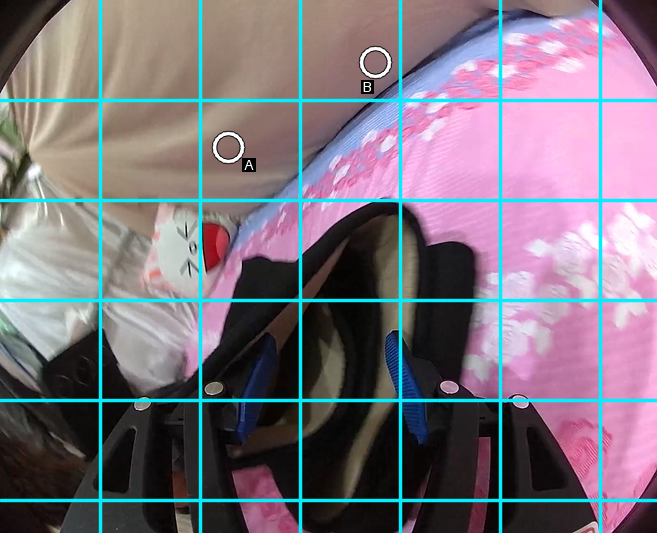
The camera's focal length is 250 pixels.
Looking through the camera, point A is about 17.8 inches away.
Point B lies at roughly 10.9 inches from the camera.
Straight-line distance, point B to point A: 13.2 inches.
